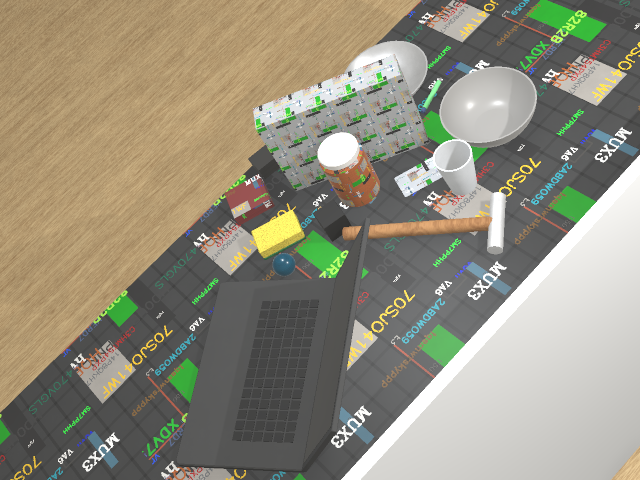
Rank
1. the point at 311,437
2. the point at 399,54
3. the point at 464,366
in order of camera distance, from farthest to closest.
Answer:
the point at 399,54
the point at 311,437
the point at 464,366

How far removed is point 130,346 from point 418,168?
0.64 m

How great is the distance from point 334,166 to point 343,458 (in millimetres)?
502

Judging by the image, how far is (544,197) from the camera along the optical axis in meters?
1.56

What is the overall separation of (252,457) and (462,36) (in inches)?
36.88

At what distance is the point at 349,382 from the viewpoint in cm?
150.6

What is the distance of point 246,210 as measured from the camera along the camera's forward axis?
1.76 meters

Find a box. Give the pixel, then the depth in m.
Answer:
(341, 108), 1.614 m

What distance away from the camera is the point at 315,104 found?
160.4cm

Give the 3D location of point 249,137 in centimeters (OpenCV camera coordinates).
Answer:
(-21.9, -31.8, 281.4)

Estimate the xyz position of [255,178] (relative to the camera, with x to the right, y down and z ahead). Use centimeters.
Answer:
(-12.8, -12.2, 179.6)

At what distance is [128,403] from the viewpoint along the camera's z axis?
5.395 feet

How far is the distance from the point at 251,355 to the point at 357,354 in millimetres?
193

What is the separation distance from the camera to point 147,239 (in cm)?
273.4

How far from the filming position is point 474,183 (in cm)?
161.5

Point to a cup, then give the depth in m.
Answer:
[453,160], 1.624 m

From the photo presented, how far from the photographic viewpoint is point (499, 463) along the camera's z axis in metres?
1.44

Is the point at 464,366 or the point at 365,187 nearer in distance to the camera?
the point at 464,366

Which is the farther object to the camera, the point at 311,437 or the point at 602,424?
the point at 602,424
